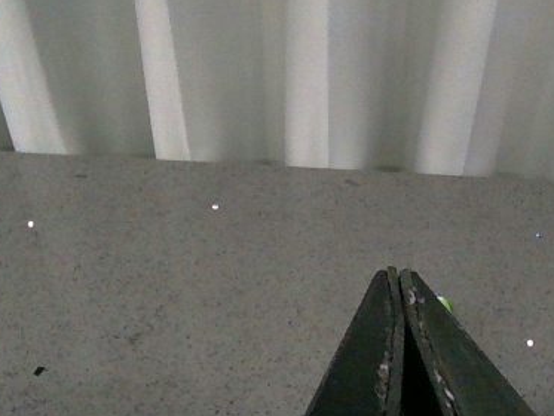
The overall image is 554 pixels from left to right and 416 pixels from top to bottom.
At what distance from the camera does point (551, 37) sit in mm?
554

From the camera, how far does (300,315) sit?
0.464m

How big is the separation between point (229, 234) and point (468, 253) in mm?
218

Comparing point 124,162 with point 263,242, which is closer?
point 263,242

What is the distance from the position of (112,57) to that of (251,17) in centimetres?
16.1

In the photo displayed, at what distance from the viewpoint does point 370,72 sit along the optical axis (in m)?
0.584

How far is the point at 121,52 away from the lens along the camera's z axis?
24.67 inches

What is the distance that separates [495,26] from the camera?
1.734 ft

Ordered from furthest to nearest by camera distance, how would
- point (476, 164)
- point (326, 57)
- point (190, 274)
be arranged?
1. point (476, 164)
2. point (326, 57)
3. point (190, 274)

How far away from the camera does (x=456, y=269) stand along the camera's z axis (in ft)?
1.656

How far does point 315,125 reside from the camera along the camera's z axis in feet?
2.013

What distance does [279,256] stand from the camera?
0.526 m

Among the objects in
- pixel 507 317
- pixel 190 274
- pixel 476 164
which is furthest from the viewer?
pixel 476 164

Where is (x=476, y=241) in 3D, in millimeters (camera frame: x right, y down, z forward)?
(184, 31, 537)

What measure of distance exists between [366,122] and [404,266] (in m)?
0.177

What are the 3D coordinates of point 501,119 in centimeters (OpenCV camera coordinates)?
(23.4, -9.2, 59.6)

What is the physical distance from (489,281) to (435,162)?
6.96 inches

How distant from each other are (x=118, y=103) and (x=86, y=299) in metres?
0.264

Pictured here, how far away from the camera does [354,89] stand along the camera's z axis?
59.0 cm

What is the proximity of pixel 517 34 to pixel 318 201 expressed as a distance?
25.3 cm

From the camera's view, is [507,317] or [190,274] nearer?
[507,317]

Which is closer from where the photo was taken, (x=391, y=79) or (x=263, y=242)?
(x=263, y=242)

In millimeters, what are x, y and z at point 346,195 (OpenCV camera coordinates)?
(72, -13, 608)
